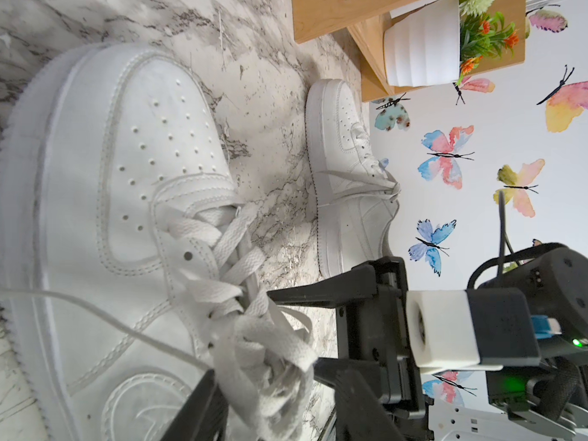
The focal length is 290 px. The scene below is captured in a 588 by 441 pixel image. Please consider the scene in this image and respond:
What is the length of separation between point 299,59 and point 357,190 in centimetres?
18.3

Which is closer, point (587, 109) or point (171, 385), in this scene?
point (171, 385)

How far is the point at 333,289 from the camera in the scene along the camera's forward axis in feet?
0.65

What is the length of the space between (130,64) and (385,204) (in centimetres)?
33.2

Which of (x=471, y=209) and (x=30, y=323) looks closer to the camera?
(x=30, y=323)

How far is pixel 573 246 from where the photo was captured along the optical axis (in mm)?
667

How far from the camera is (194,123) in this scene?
0.464ft

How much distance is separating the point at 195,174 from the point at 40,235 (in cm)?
6.3

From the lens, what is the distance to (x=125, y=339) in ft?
0.36

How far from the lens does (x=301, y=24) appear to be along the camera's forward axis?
14.47 inches

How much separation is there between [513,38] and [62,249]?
690 mm

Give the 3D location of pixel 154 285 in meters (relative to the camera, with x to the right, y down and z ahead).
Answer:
(-0.058, 0.025, 0.117)

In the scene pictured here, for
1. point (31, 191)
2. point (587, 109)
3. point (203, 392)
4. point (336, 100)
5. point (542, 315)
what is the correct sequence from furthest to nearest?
point (587, 109) > point (336, 100) > point (542, 315) > point (31, 191) > point (203, 392)

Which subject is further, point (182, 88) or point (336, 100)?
point (336, 100)

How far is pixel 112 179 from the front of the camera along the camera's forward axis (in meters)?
0.11

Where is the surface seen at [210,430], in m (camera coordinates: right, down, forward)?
(-0.023, 0.054, 0.078)

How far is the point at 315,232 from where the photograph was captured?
1.419 ft

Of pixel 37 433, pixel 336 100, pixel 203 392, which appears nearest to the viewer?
pixel 203 392

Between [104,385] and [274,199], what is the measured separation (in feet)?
0.78

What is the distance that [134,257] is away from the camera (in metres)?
0.11

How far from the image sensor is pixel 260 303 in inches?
5.27

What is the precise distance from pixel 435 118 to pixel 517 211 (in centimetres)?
28.7

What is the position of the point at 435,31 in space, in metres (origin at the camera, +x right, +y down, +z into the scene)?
(0.227, -0.287, 0.477)
